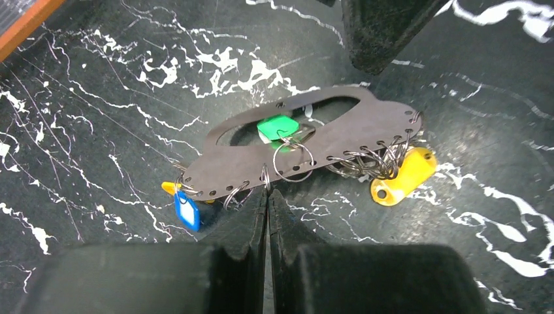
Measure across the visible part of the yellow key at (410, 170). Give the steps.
Actual size ≈ 5.1 cm
Endpoints: (374, 201), (433, 152)
Size in the image = √((433 − 374)² + (201 − 152)²) = 77 px
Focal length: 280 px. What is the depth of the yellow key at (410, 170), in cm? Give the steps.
Depth = focal length × actual size ÷ size in the image = 280 × 5.1 ÷ 77 = 18.5 cm
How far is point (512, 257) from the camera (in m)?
0.17
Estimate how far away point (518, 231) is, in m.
0.17
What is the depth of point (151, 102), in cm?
25.3
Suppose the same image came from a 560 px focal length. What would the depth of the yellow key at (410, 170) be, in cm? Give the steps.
Depth = focal length × actual size ÷ size in the image = 560 × 5.1 ÷ 77 = 37.1 cm
